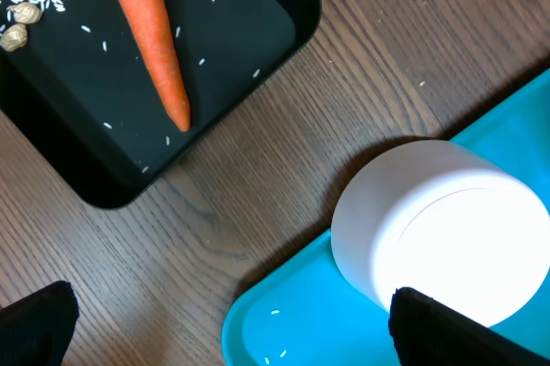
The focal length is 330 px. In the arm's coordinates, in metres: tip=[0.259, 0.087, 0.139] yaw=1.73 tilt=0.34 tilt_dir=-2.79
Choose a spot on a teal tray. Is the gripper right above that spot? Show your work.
Teal tray: pixel (301, 318)
Going straight down, the gripper lands at: (247, 206)
Gap right in the image ~ 0.041 m
Gap up in the image ~ -0.084 m
Image right, in the arm's axes = (cos(yaw), sin(yaw)) = (cos(1.73), sin(1.73)) = (-0.159, 0.987)
Image up, in the arm's axes = (-sin(yaw), cos(yaw)) = (-0.987, -0.159)
Move = gap right * image right + gap up * image up = 0.041 * (-0.159, 0.987) + (-0.084) * (-0.987, -0.159) = (0.076, 0.054) m
Target = tip + move = (0.259, 0.087) + (0.076, 0.054) = (0.335, 0.141) m
Distance to move = sqrt(0.076**2 + 0.054**2) = 0.093 m
Lined up (within 0.02 m)? 0.093 >= 0.02, so no
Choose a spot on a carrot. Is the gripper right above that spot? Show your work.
Carrot: pixel (144, 19)
Going straight down, the gripper lands at: (247, 206)
Gap right in the image ~ -0.065 m
Gap up in the image ~ 0.122 m
Image right, in the arm's axes = (cos(yaw), sin(yaw)) = (cos(1.73), sin(1.73)) = (-0.159, 0.987)
Image up, in the arm's axes = (-sin(yaw), cos(yaw)) = (-0.987, -0.159)
Move = gap right * image right + gap up * image up = -0.065 * (-0.159, 0.987) + 0.122 * (-0.987, -0.159) = (-0.110, -0.084) m
Target = tip + move = (0.259, 0.087) + (-0.110, -0.084) = (0.149, 0.003) m
Distance to move = sqrt((-0.110)**2 + (-0.084)**2) = 0.138 m
Lined up (within 0.02 m)? 0.138 >= 0.02, so no
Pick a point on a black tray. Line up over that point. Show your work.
Black tray: pixel (66, 86)
Going straight down, the gripper lands at: (247, 206)
Gap right in the image ~ -0.131 m
Gap up in the image ~ 0.086 m
Image right, in the arm's axes = (cos(yaw), sin(yaw)) = (cos(1.73), sin(1.73)) = (-0.159, 0.987)
Image up, in the arm's axes = (-sin(yaw), cos(yaw)) = (-0.987, -0.159)
Move = gap right * image right + gap up * image up = -0.131 * (-0.159, 0.987) + 0.086 * (-0.987, -0.159) = (-0.064, -0.143) m
Target = tip + move = (0.259, 0.087) + (-0.064, -0.143) = (0.195, -0.056) m
Distance to move = sqrt((-0.064)**2 + (-0.143)**2) = 0.157 m
Already lined up (within 0.02 m)? 0.157 >= 0.02, so no
